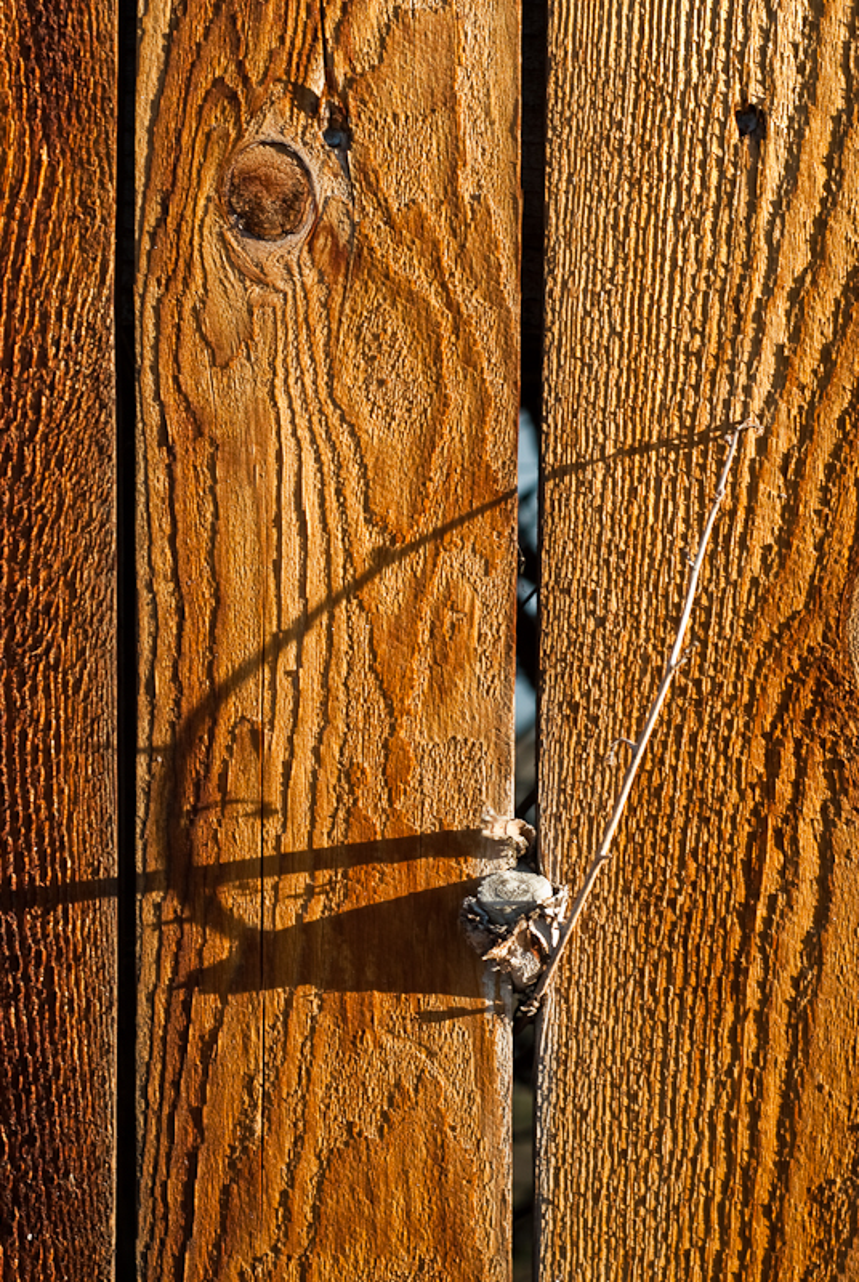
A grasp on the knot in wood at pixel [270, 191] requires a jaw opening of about 3.2 cm.
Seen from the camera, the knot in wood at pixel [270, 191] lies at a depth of 45.4 cm.
